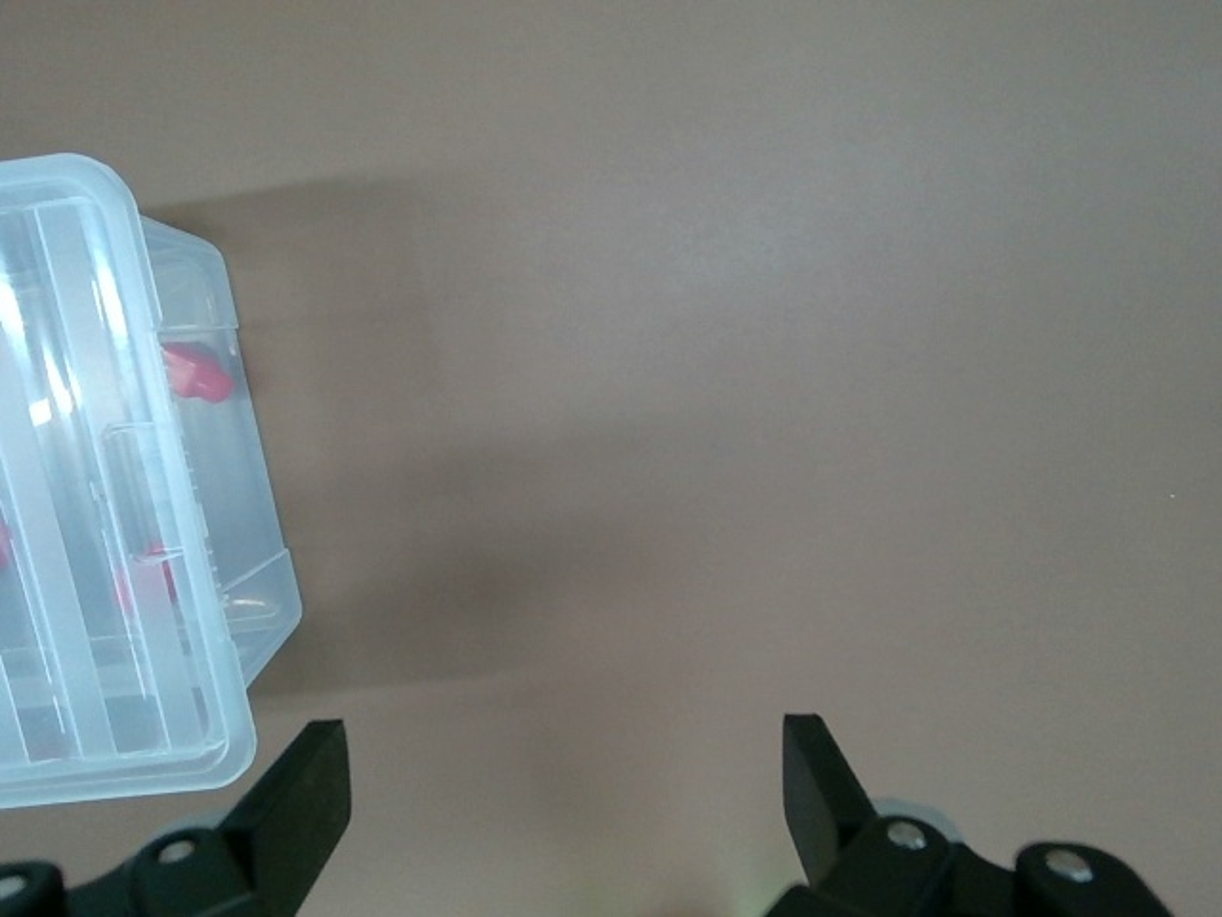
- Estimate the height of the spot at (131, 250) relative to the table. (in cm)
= 17.2
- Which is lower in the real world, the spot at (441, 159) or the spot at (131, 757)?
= spot at (441, 159)
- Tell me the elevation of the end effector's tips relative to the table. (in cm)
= 44.9
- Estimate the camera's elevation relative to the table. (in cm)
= 59.9
